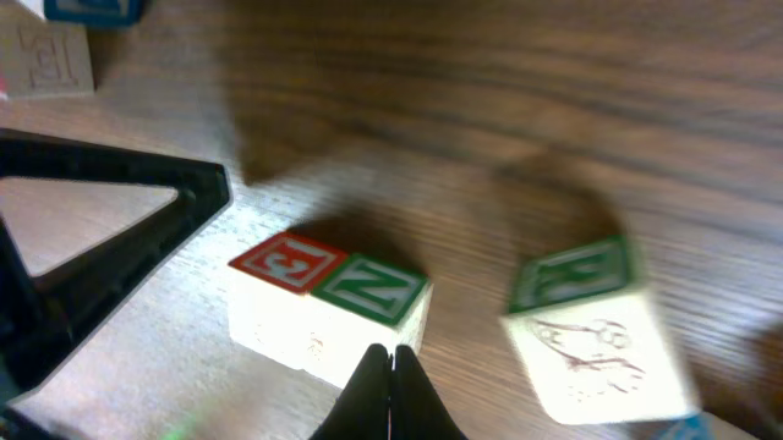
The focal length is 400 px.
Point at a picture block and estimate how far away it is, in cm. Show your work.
Pixel: (607, 373)
Opposite edges: (528, 372), (658, 318)
Size in the image = √((658 - 528)² + (372 - 318)²) = 141 px
Physical size ≈ 2.9 cm
Distance = focal length · physical size / size in the image = 400 · 2.9 / 141 = 8.2 cm
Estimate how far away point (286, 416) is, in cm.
19.1
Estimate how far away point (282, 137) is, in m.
0.14
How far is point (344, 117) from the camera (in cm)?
12.2
